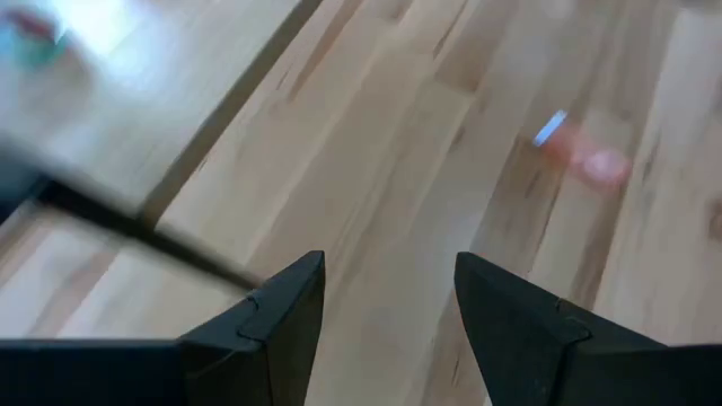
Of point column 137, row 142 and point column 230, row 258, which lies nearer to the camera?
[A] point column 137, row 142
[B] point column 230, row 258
B
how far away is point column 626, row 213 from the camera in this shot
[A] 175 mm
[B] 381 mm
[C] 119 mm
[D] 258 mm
D
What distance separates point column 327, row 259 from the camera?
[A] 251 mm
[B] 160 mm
A
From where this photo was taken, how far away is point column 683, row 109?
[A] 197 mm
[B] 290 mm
B
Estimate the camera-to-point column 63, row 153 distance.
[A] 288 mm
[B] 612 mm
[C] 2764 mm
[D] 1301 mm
A
